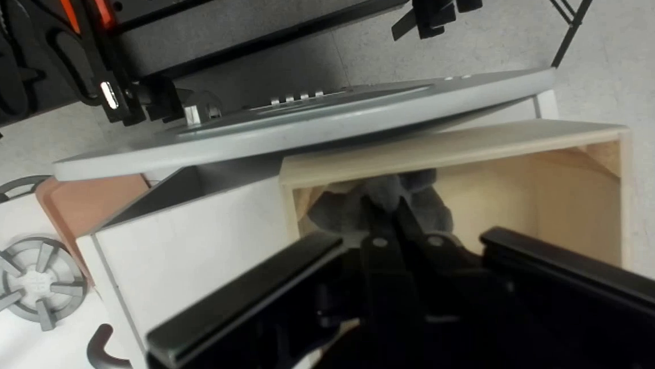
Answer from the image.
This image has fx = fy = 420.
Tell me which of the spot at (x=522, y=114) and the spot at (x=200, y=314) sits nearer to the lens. spot at (x=200, y=314)
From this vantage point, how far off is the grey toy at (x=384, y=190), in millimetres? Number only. 164
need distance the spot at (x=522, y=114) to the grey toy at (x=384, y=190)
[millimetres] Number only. 98
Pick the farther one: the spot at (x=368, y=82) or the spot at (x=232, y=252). spot at (x=368, y=82)
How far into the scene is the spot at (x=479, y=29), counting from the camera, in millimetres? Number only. 979
